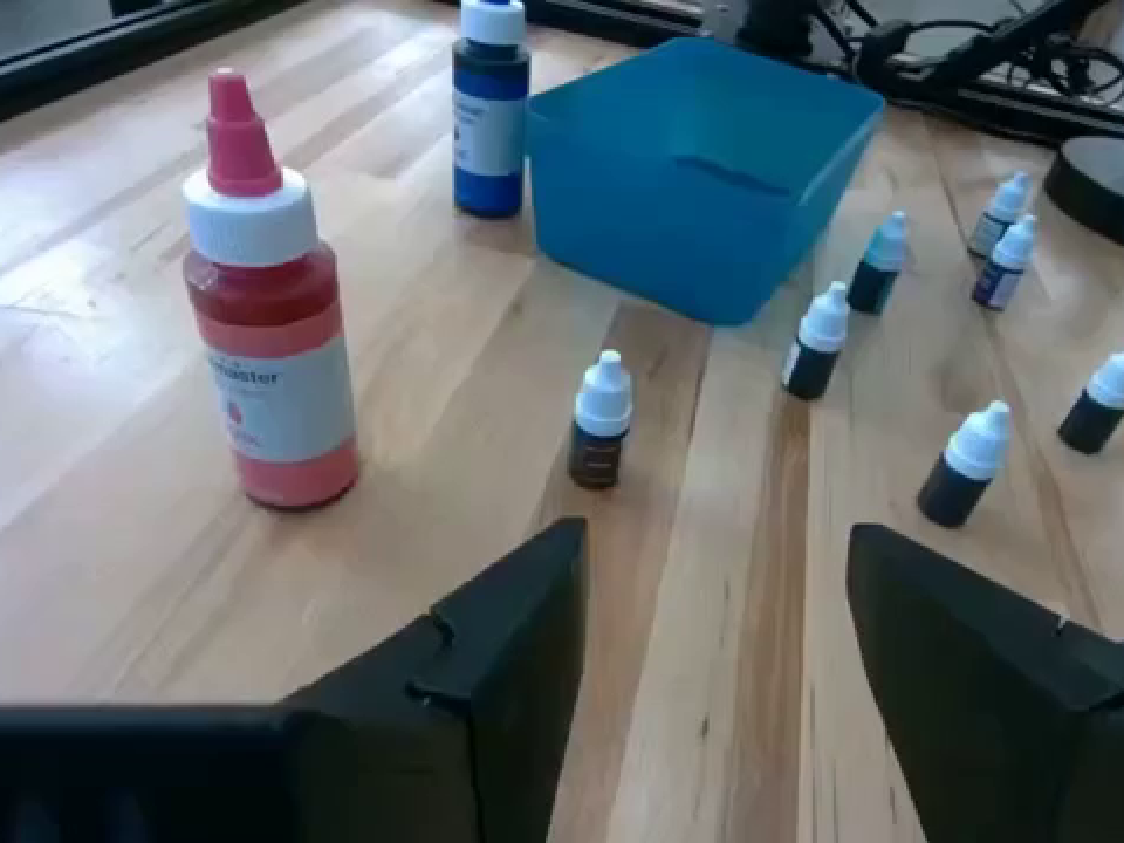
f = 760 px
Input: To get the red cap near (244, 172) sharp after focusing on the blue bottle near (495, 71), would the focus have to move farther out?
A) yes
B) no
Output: B
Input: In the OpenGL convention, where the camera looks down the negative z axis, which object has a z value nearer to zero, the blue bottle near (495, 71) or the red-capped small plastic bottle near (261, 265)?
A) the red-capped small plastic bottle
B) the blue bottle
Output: A
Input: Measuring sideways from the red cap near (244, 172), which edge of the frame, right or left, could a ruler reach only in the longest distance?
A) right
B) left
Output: A
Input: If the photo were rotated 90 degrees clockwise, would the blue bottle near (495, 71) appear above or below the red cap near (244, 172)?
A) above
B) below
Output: B
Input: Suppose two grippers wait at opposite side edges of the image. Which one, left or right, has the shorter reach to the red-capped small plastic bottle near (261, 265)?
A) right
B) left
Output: B
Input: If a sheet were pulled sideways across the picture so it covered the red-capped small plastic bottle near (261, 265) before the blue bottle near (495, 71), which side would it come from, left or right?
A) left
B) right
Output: A
